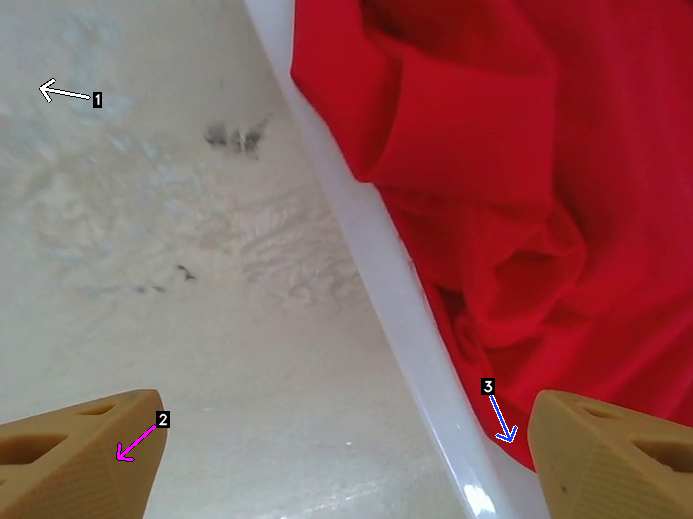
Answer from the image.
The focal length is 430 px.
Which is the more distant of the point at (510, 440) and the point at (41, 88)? point at (41, 88)
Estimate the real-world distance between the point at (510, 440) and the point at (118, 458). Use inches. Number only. 4.9
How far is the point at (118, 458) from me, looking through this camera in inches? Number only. 3.0
